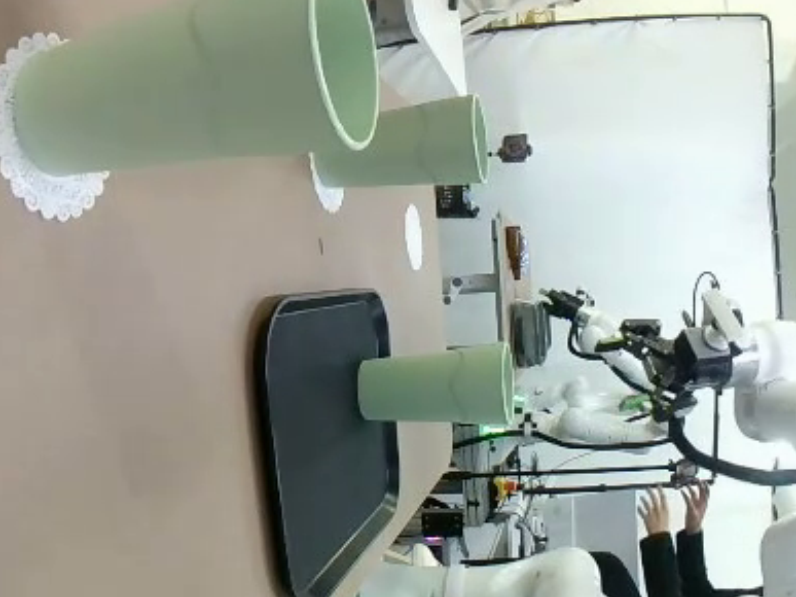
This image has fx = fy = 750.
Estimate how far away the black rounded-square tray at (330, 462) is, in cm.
69.5
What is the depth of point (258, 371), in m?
0.56
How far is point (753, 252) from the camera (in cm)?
356.9
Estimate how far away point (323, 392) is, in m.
0.69
